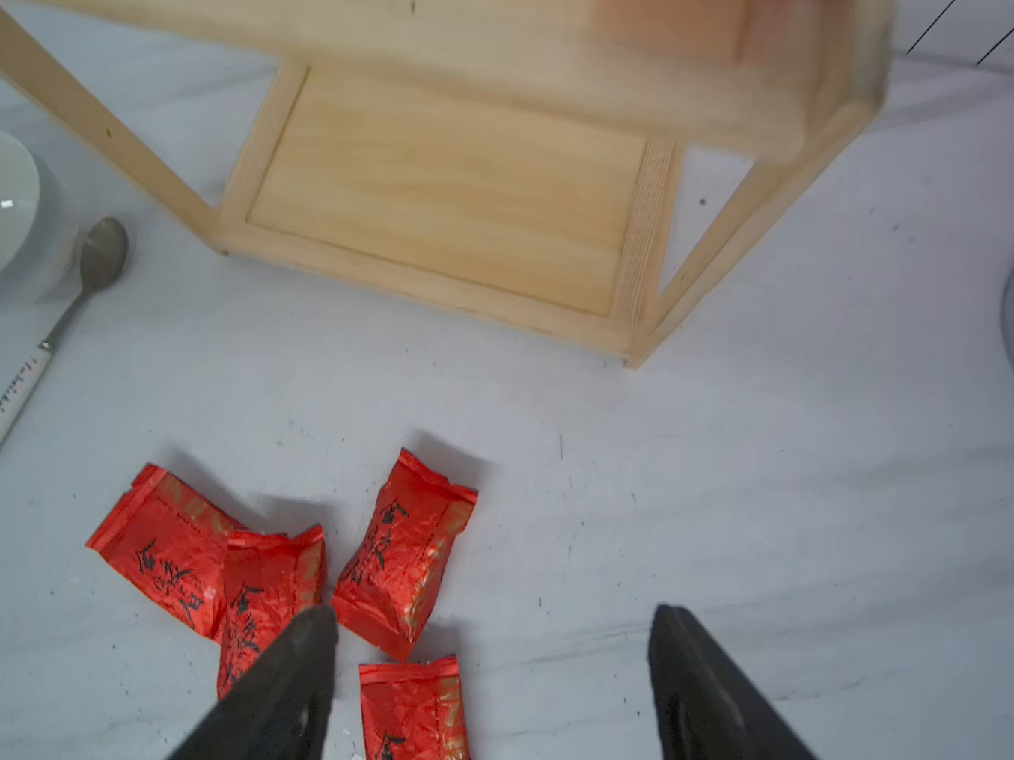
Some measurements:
The red packet at pixel [390, 580] stays put; if you carried the spoon at pixel [105, 244] there, would you move it right or left across the image?
Answer:
Right.
Given a maximum jaw aperture of 8 centimetres, is the red packet at pixel [390, 580] too wide to be grasped between the jaws? Yes or no?
Answer:
No.
To land on the red packet at pixel [390, 580], should the red tea bag at pixel [415, 730] move up or down on screen?
Answer:
Up.
Judging by the image, which way, down or up, should the red packet at pixel [390, 580] go to reach the spoon at pixel [105, 244]?
Answer:
Up.
